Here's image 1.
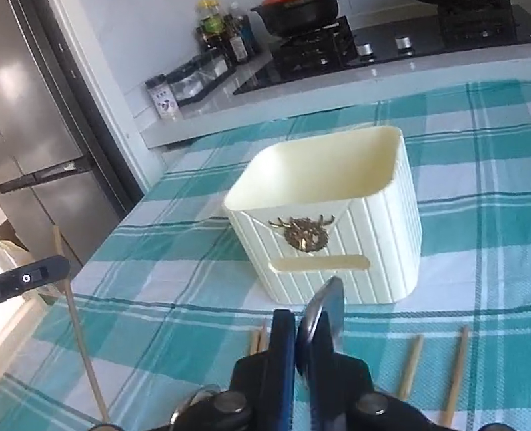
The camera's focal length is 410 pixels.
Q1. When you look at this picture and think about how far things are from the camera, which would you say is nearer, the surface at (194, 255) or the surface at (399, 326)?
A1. Depth-wise, of the surface at (194, 255) and the surface at (399, 326), the nearer is the surface at (399, 326).

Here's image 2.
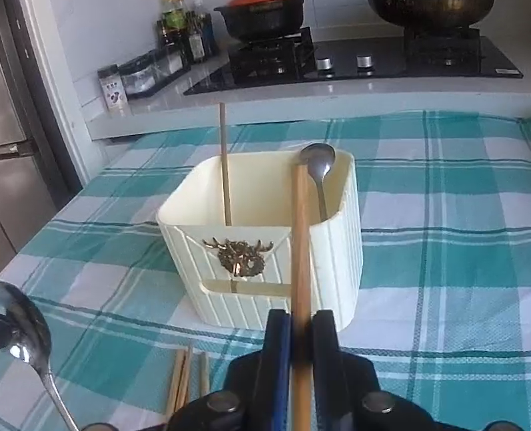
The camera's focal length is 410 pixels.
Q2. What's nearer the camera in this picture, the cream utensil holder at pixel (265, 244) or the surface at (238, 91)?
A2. Looking at the cream utensil holder at pixel (265, 244) and the surface at (238, 91), what sits nearer the lens is the cream utensil holder at pixel (265, 244).

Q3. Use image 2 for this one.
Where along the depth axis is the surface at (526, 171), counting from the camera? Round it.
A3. The surface at (526, 171) has a depth from the camera of 50 cm.

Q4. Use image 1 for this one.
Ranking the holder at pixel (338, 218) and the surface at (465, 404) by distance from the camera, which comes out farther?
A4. Of the holder at pixel (338, 218) and the surface at (465, 404), the camera is farther from the holder at pixel (338, 218).

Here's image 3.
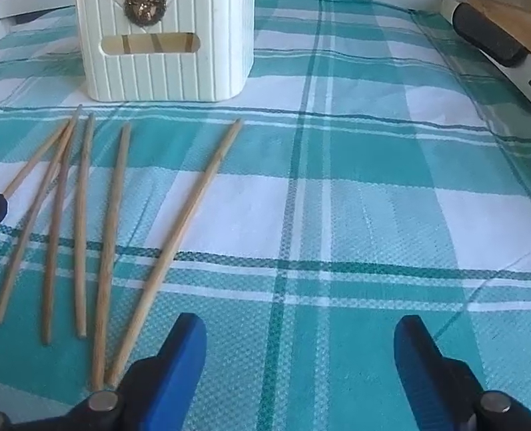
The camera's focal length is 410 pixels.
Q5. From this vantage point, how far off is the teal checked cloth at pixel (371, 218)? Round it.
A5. The image puts the teal checked cloth at pixel (371, 218) at a depth of 24 cm.

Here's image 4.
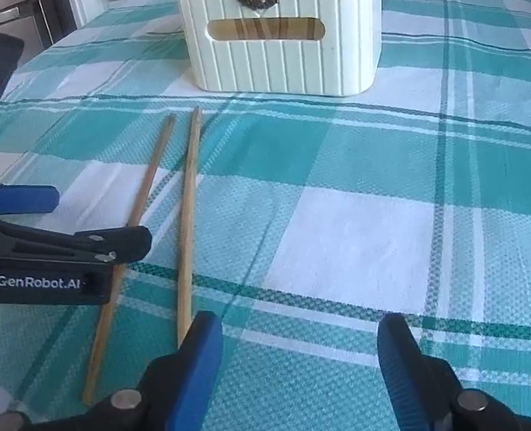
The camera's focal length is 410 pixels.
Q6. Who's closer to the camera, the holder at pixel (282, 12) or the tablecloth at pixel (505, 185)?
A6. Checking the holder at pixel (282, 12) against the tablecloth at pixel (505, 185), the one with less depth is the tablecloth.

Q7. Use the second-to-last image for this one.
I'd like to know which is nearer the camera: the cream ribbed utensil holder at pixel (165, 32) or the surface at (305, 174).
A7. In the depth comparison of the cream ribbed utensil holder at pixel (165, 32) and the surface at (305, 174), the closer one is the surface at (305, 174).

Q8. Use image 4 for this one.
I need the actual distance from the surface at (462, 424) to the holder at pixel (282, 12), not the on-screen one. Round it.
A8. The actual distance between the surface at (462, 424) and the holder at pixel (282, 12) is close to 28 cm.

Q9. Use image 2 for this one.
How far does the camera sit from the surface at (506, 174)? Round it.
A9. Judging by eye, the surface at (506, 174) is 50 cm from the camera.

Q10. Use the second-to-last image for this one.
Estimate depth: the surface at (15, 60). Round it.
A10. The z-distance from the camera to the surface at (15, 60) is 51 cm.

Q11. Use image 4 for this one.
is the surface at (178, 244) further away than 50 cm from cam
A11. nope

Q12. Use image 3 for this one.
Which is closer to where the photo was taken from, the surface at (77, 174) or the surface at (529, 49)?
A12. Of the surface at (529, 49) and the surface at (77, 174), the one nearer the lens is the surface at (77, 174).

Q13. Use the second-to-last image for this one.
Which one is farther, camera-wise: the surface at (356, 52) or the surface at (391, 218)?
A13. Given the surface at (356, 52) and the surface at (391, 218), the farther one from the lens is the surface at (356, 52).

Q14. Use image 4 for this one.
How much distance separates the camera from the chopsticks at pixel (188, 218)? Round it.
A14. The estimated depth of the chopsticks at pixel (188, 218) from the camera is 23 cm.

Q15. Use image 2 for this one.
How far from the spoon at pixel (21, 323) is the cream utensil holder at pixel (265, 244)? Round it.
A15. The estimated distance from the spoon at pixel (21, 323) to the cream utensil holder at pixel (265, 244) is 19 cm.

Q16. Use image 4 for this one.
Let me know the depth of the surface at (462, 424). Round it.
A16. The image puts the surface at (462, 424) at a depth of 7 cm.

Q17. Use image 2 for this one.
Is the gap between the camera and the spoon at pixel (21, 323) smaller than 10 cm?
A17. nope

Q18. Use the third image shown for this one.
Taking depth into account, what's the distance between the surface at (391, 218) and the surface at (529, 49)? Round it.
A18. Going straight from the surface at (391, 218) to the surface at (529, 49) covers 31 cm.

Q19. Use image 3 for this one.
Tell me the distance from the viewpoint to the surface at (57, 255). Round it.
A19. The surface at (57, 255) lies at roughly 21 cm from the camera.

